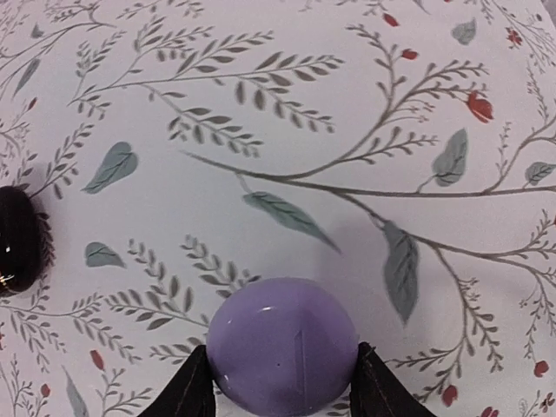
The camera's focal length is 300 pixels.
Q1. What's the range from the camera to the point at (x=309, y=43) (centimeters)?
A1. About 12.2 cm from the camera.

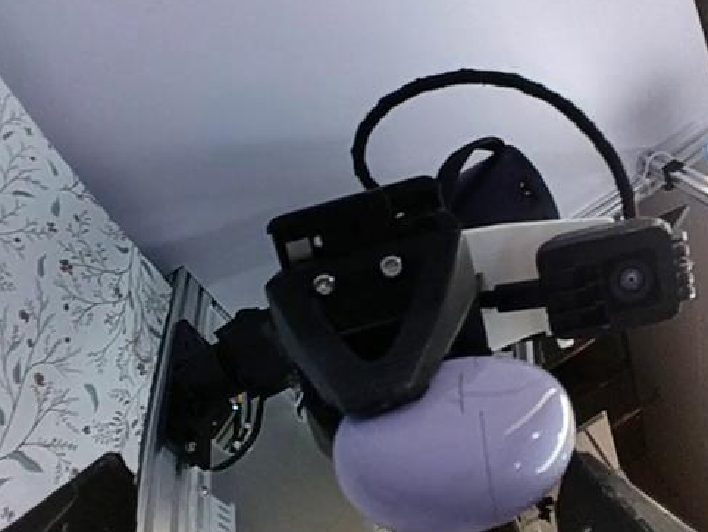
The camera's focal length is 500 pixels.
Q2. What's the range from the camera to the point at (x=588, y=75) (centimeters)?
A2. About 65.1 cm from the camera.

